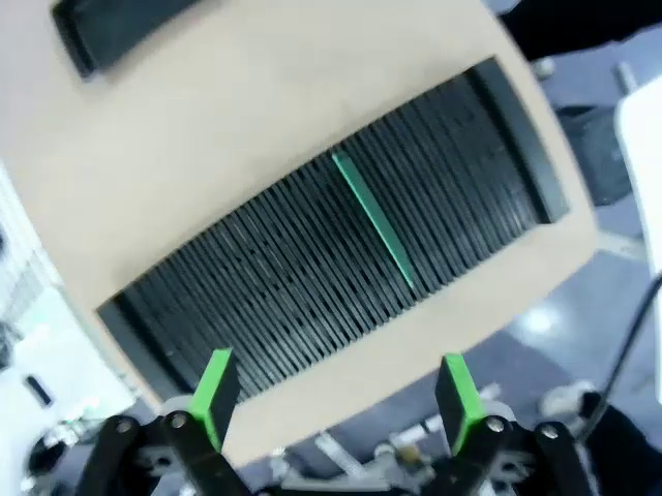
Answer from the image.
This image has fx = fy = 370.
What is the distance between the camera and the spot at <127, 41>?

Approximately 31.5 centimetres.

What is the distance between the camera and the tray at <114, 26>?

Approximately 30.9 centimetres.

What is the distance between the camera and the long black ribbed rack at <341, 279>?

Approximately 36.0 centimetres.

What is the distance between the camera and the spot at <453, 261>?

Approximately 36.0 centimetres.

What is the distance between the camera and the spot at <429, 435>?

Approximately 147.5 centimetres.

What is the distance between the camera and the spot at <560, 262>?

Approximately 38.9 centimetres.

For the log: distance between the long black ribbed rack at <341, 279> and the tray at <114, 26>?

Approximately 38.7 centimetres.

Need depth of the spot at <457, 153> from the camera.

Approximately 33.9 centimetres.

